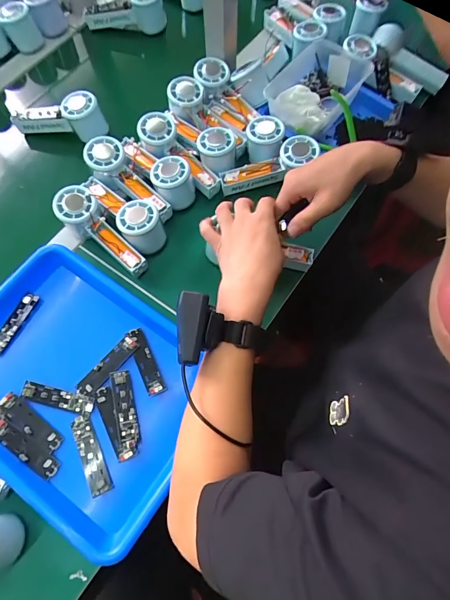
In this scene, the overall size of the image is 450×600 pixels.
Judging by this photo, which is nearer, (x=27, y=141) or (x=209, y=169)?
(x=209, y=169)

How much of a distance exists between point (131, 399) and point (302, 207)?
321mm

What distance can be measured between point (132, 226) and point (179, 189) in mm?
90

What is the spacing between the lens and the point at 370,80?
23.13 inches

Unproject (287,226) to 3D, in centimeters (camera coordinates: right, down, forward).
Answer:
(7.7, -9.1, 44.3)

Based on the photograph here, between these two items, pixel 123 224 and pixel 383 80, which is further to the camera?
pixel 383 80

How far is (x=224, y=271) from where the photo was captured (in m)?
0.401

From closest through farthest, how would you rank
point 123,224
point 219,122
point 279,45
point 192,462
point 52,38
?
1. point 192,462
2. point 123,224
3. point 219,122
4. point 279,45
5. point 52,38

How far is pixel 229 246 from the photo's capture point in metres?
0.420

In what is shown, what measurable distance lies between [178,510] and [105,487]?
139 mm

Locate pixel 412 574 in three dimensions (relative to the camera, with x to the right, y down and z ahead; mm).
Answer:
(82, 120, 158)

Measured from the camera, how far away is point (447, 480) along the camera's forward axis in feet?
0.589

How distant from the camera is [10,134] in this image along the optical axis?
2.076 ft

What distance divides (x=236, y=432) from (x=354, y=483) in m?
0.132

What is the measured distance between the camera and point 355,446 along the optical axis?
0.821ft

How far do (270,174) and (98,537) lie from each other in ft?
1.682

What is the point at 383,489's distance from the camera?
0.669 ft

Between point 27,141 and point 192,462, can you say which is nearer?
point 192,462

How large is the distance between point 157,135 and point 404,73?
1.429 ft

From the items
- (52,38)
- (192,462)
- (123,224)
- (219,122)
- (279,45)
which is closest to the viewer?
(192,462)

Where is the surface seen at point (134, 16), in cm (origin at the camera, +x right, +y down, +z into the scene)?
(-16.9, -53.1, 67.2)

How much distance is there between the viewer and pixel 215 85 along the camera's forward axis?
0.576m

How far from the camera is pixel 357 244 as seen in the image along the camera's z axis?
605mm
